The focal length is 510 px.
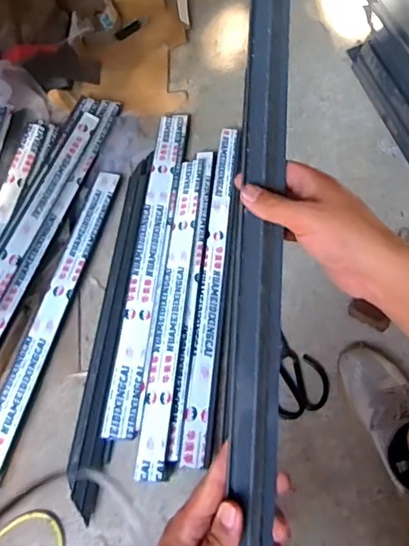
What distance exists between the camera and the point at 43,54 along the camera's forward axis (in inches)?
55.54

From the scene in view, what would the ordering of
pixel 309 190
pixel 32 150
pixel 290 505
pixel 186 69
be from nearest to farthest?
pixel 309 190 → pixel 290 505 → pixel 32 150 → pixel 186 69

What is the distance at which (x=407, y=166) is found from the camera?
1.117m

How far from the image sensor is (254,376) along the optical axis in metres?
0.469

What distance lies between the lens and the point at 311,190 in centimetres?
44.2

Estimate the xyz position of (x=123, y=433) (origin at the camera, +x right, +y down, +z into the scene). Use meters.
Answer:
(-0.138, 0.272, 1.029)

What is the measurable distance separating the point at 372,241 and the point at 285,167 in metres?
0.117

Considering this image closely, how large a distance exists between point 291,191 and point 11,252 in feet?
2.708

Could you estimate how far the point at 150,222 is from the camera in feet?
3.845

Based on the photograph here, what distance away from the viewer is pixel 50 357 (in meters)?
1.119

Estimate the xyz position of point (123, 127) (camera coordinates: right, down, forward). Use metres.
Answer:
(-0.212, -0.387, 1.317)

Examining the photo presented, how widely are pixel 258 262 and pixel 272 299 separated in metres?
0.035

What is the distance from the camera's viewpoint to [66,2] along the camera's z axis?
5.104ft

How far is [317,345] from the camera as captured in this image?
103.6cm

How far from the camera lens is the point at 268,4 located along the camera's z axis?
0.467 meters

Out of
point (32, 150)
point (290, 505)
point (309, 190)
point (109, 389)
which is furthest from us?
point (32, 150)

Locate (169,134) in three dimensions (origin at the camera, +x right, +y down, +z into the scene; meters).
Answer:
(-0.087, -0.353, 1.254)

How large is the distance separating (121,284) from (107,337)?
0.108m

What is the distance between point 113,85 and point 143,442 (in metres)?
0.894

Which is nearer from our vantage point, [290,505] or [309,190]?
[309,190]

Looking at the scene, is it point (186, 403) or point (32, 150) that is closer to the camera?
point (186, 403)

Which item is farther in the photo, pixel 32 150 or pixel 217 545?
pixel 32 150

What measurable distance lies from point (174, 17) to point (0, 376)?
1.072 metres
